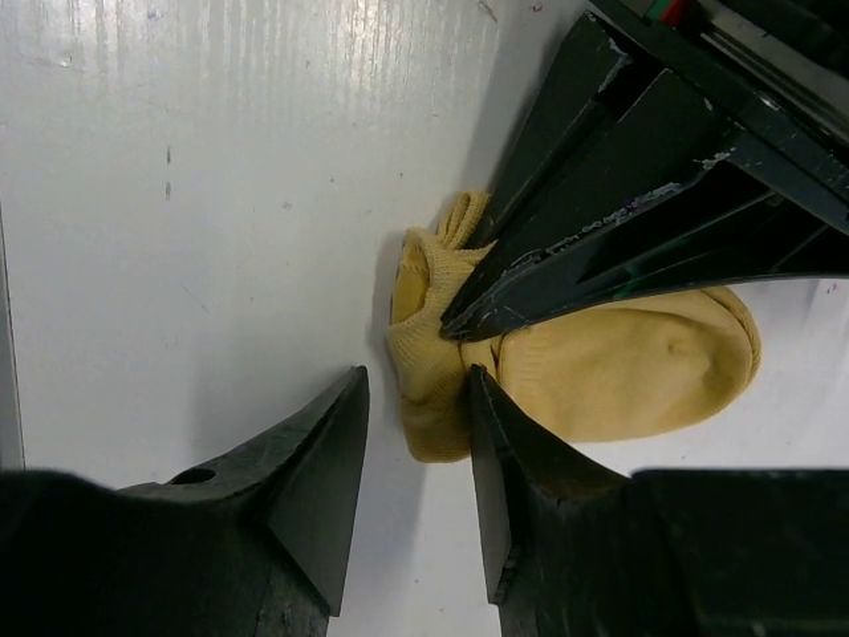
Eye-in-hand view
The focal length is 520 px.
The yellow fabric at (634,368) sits 17 centimeters from the camera.
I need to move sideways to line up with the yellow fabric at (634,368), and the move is 7 centimeters right.
